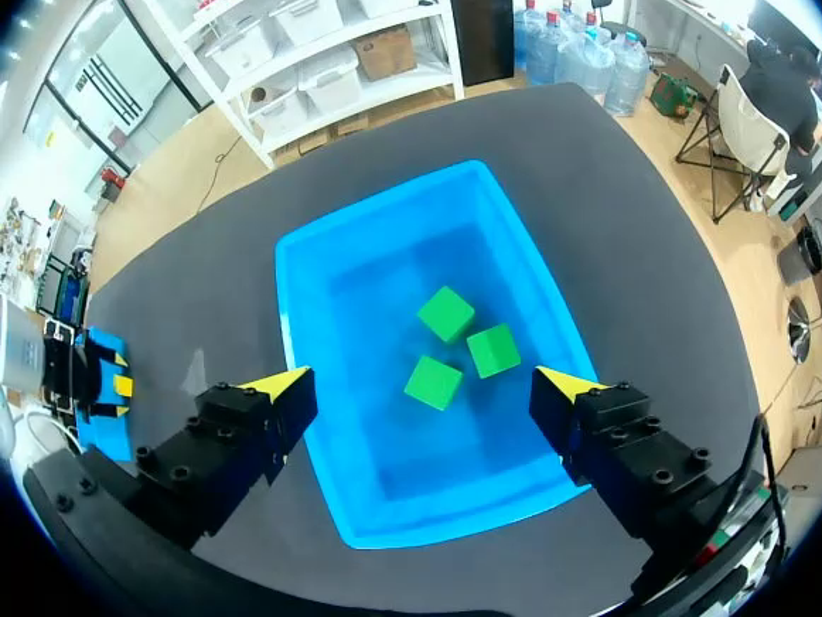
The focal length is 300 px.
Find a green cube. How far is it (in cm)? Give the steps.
Position in the image: (432, 384)
Endpoints: (413, 372), (454, 393)
Apparent span = √((454 − 413)² + (393 − 372)²) = 46 px
Actual span ≈ 3.0 cm
Depth = focal length × actual span / apparent span = 300 × 3.0 / 46 = 19.6 cm
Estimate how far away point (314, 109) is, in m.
1.31
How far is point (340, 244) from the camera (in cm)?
22.8
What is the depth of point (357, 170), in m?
0.33
